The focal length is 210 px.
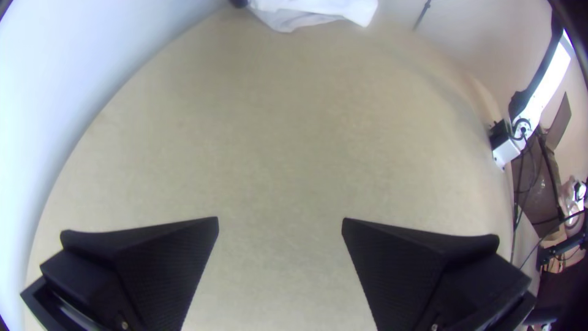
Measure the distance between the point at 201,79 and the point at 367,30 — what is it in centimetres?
35.7

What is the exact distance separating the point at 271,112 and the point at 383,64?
236mm

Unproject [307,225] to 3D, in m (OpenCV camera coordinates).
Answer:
(0.027, 0.054, 0.199)

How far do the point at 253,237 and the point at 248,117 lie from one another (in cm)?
13.5

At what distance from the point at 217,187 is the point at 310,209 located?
0.096 m

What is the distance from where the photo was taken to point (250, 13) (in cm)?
34.4

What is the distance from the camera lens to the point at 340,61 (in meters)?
0.297

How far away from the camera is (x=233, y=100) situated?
250mm

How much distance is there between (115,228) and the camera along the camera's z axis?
0.179m

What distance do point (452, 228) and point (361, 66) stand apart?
0.923 ft

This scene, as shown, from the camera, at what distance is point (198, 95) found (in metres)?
0.252

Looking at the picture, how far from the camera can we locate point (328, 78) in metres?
0.278

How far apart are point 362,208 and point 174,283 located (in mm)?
192

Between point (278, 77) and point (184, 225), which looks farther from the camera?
point (278, 77)

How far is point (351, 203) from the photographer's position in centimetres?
21.0

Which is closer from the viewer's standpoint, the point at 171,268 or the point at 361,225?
the point at 171,268

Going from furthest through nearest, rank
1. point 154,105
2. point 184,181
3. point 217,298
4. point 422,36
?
point 422,36, point 154,105, point 184,181, point 217,298

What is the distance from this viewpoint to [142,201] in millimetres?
194

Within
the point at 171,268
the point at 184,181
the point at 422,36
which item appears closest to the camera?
the point at 171,268

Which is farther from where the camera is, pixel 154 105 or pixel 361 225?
pixel 154 105

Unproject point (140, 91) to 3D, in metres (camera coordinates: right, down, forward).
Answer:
(-0.209, -0.119, 0.252)

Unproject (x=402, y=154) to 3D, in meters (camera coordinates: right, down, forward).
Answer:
(0.159, -0.019, 0.238)

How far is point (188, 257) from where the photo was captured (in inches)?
3.03
